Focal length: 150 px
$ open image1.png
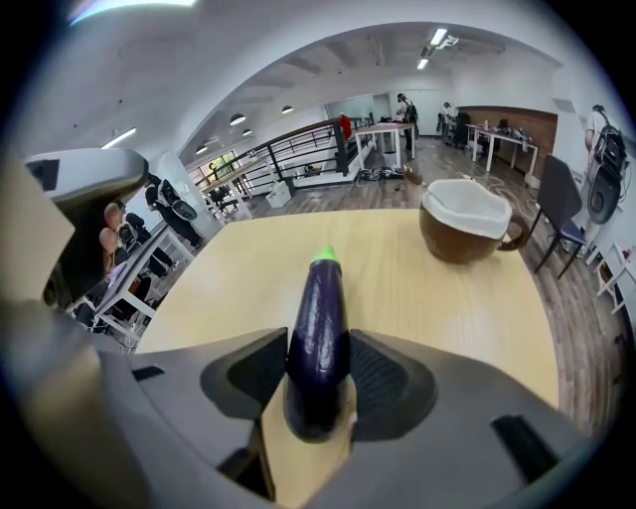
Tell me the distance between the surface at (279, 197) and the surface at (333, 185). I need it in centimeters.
92 centimetres.
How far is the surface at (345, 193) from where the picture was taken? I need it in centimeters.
204 centimetres.
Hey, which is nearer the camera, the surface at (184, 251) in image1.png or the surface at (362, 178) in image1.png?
The surface at (184, 251) in image1.png.
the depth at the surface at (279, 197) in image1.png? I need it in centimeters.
229 centimetres.
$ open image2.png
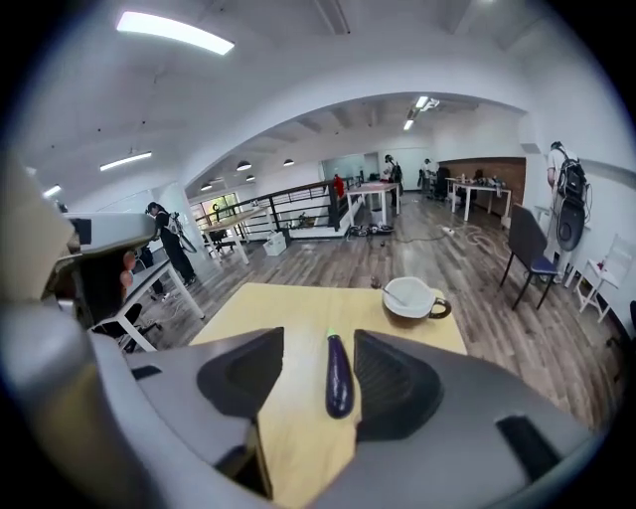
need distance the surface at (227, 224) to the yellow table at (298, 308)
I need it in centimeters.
242 centimetres.
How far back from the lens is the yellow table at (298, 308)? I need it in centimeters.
37 centimetres.
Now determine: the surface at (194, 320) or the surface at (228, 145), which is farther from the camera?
The surface at (228, 145).
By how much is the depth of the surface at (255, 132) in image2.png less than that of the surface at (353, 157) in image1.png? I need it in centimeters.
59 centimetres.
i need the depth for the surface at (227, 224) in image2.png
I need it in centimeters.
220 centimetres.
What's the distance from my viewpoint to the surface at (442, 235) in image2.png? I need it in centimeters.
212 centimetres.
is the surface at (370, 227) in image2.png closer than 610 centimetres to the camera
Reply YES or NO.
YES.
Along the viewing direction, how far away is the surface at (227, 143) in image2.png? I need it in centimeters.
253 centimetres.
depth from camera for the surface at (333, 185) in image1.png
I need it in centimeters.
240 centimetres.
